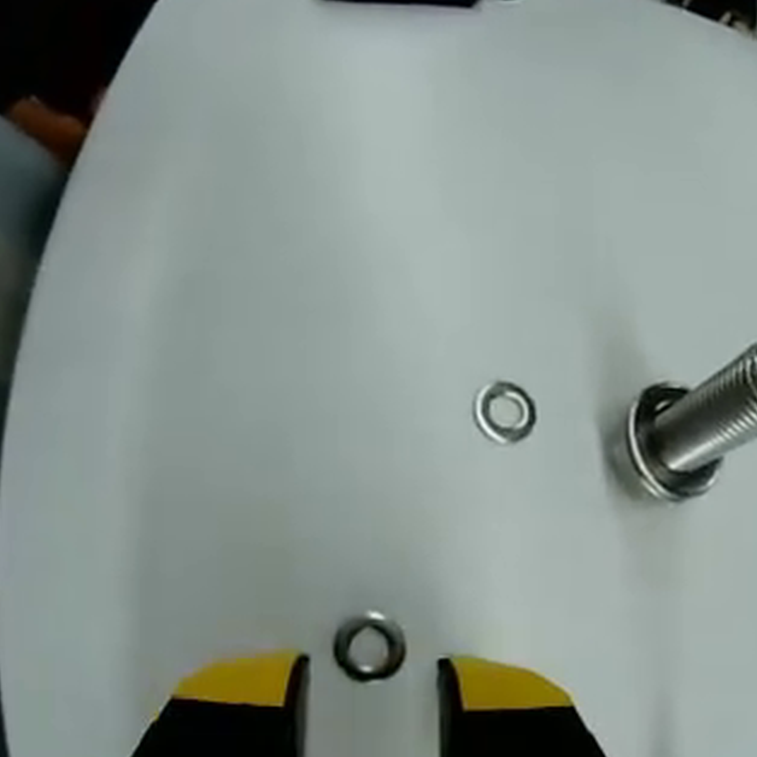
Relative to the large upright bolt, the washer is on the left in the image.
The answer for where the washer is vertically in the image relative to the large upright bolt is down.
